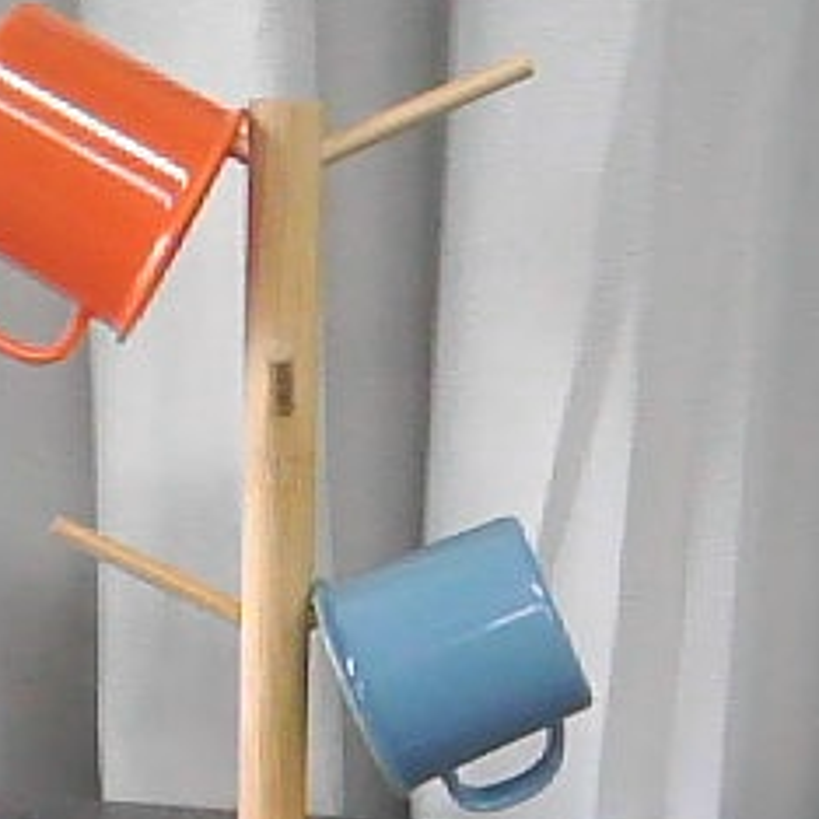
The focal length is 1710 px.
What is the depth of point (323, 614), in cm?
51.0
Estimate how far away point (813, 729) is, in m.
0.686
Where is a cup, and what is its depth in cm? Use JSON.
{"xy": [446, 642], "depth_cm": 49.8}
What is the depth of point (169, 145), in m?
0.456
